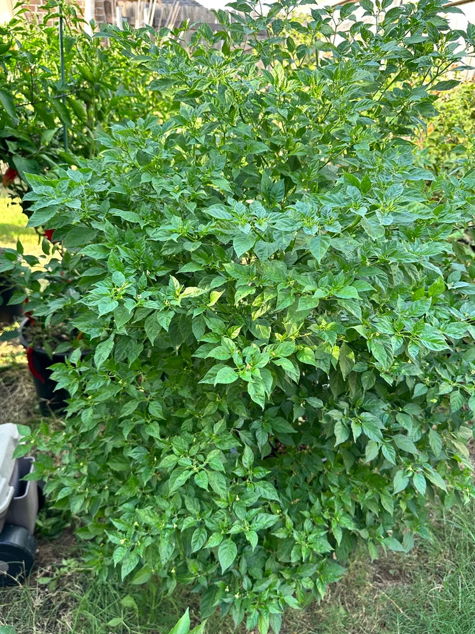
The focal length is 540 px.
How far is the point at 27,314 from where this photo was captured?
2.90 meters

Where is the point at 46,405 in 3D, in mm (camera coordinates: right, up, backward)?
(-970, -449, -2732)

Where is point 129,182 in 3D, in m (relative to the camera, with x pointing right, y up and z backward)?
(-0.28, 0.35, -1.40)

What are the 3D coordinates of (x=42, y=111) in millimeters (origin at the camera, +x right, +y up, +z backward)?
(-799, 840, -2206)

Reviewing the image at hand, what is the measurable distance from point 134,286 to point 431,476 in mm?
909

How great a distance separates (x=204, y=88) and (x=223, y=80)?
2.3 inches

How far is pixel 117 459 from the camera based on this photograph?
158 cm

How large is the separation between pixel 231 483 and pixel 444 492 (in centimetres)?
67

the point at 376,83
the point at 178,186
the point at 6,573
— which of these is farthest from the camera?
the point at 6,573

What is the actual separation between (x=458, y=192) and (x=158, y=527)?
1.14 meters

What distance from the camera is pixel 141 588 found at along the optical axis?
1838 millimetres

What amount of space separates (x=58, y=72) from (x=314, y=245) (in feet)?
8.06

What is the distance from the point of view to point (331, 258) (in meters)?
1.22

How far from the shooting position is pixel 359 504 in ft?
5.61

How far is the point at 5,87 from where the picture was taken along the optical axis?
2059 mm

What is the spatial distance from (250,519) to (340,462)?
38cm

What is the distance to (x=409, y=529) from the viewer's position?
1.72 m

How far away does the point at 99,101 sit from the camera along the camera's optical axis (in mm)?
2565

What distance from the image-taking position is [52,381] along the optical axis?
8.82ft

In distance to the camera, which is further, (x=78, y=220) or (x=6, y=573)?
(x=6, y=573)

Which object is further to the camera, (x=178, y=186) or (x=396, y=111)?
(x=396, y=111)

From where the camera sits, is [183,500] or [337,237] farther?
[183,500]

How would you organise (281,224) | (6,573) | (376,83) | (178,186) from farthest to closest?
(6,573) > (376,83) > (178,186) > (281,224)
